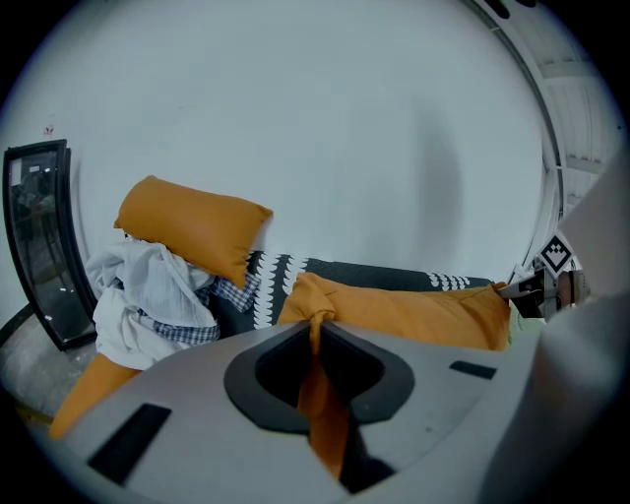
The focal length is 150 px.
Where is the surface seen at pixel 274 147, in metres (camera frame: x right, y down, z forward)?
(-0.091, -0.238, 0.298)

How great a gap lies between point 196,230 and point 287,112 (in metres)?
0.327

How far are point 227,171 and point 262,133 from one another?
0.122m

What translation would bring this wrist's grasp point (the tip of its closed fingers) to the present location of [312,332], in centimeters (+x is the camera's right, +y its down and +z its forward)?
(-0.9, 0.7, -0.9)

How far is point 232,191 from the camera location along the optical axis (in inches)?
12.64

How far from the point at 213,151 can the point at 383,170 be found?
1.408 ft

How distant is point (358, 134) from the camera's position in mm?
301

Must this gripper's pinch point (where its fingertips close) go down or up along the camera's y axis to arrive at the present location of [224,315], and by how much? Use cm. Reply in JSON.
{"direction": "down", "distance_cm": 10.4}

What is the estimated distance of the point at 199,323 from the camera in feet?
0.671

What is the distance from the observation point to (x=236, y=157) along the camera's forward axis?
29.5 centimetres

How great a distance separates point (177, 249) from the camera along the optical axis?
0.215 meters

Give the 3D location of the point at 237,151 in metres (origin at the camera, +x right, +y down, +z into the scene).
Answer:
(-0.179, -0.234, 0.290)

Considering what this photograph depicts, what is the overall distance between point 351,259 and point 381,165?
0.264 meters

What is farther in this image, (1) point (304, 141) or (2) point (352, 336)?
(1) point (304, 141)

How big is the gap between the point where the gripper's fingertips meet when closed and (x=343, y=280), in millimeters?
266

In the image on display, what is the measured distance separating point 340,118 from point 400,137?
0.169m

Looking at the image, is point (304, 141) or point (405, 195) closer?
point (304, 141)

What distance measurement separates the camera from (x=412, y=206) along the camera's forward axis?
0.375m

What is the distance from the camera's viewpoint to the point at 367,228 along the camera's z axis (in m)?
0.386

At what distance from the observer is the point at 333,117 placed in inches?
11.15

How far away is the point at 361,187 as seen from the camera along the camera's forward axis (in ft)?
1.141

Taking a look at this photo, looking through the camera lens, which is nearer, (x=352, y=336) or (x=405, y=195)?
(x=352, y=336)

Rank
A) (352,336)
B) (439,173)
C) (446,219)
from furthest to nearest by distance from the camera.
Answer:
1. (446,219)
2. (439,173)
3. (352,336)

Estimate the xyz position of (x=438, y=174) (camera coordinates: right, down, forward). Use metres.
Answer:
(0.384, -0.232, 0.347)

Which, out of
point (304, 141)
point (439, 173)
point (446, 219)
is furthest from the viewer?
point (446, 219)

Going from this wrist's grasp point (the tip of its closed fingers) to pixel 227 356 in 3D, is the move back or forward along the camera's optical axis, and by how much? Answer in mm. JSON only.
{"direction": "back", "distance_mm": 52}

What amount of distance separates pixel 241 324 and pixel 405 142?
2.076 ft
